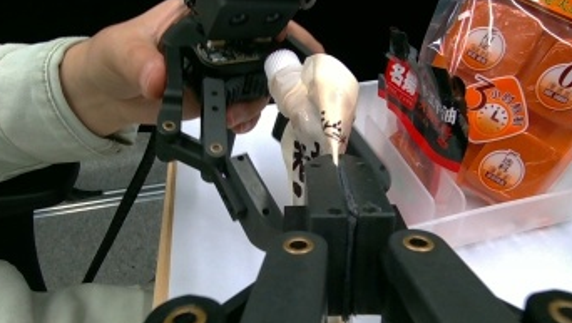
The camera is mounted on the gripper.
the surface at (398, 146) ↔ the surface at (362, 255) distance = 9 in
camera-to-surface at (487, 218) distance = 10 in
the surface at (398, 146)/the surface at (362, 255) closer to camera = the surface at (362, 255)
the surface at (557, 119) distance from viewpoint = 11 in
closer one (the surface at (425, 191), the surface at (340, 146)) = the surface at (340, 146)
